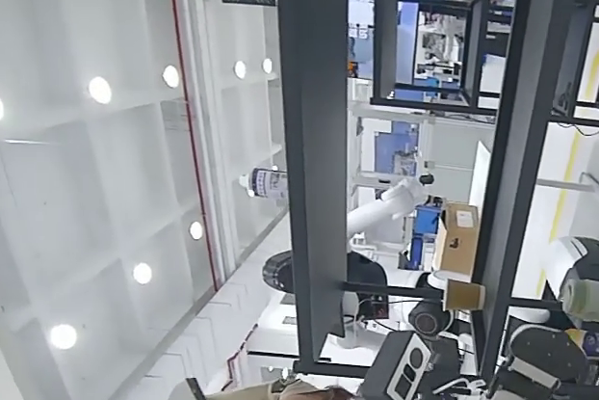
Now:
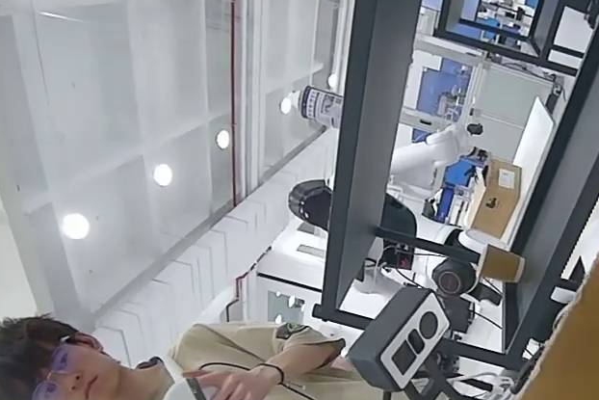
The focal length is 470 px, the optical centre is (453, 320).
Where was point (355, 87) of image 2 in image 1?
[294, 154]
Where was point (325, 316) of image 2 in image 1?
[306, 370]
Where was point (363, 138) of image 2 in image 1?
[311, 200]
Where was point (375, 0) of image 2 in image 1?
[299, 80]
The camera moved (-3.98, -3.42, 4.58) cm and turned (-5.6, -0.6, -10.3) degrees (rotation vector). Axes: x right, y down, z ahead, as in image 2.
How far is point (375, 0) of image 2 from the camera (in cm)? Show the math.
In image 1: (299, 80)
Lens distortion: too large to triangulate
Depth by eye ≈ 50.5 cm
